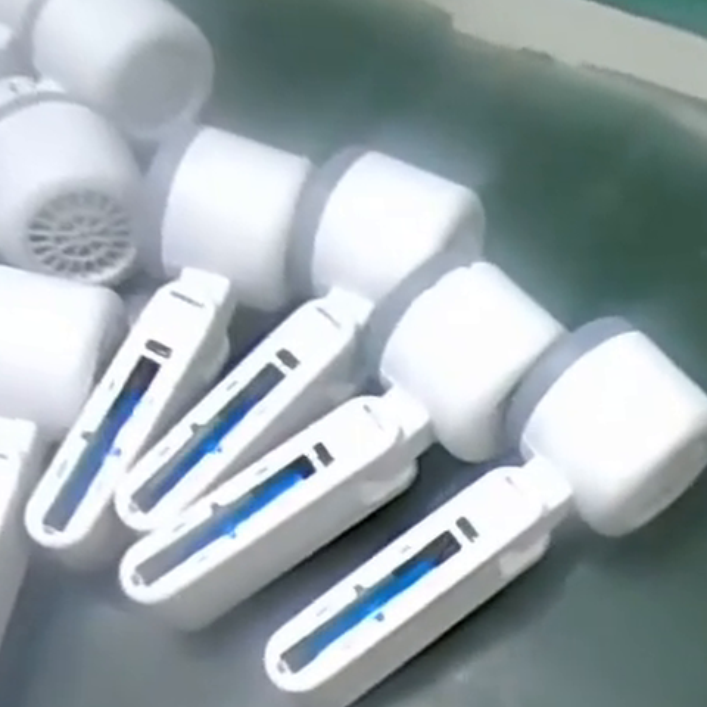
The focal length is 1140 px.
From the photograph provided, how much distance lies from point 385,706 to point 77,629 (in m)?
0.113

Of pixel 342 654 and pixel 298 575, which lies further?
pixel 298 575

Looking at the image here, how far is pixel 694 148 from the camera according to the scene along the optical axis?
0.458 metres

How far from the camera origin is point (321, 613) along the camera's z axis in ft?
1.137

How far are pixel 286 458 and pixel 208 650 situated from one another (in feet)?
0.236

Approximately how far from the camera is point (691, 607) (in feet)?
1.219

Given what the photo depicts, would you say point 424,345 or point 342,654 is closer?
point 342,654

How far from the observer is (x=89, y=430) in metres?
0.391

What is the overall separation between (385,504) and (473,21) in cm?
22.4

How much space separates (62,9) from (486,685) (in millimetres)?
296

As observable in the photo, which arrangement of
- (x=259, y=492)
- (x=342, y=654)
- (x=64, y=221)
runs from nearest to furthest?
(x=342, y=654)
(x=259, y=492)
(x=64, y=221)

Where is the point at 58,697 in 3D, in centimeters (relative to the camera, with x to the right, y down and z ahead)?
(-10.1, 11.8, 39.5)

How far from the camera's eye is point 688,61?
0.494m

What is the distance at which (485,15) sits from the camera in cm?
50.8

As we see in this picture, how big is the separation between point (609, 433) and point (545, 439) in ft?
0.078

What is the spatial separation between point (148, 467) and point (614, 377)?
15.4 centimetres

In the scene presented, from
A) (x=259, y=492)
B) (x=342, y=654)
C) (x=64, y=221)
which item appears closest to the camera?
(x=342, y=654)

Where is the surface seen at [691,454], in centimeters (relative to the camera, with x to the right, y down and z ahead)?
(11.1, 3.3, 36.7)

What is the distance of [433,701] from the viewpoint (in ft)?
1.209

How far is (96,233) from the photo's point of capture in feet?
1.448

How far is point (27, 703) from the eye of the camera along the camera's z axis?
0.395 meters

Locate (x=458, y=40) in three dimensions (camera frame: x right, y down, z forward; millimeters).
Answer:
(45, -127, 492)
